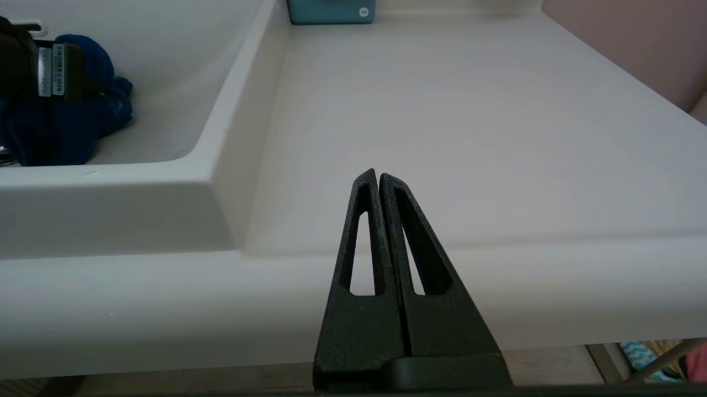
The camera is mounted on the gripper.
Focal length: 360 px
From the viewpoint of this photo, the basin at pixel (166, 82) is 432 millimetres away.
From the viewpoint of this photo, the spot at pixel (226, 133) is 204 millimetres away.
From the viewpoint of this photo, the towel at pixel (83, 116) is 340 millimetres away.
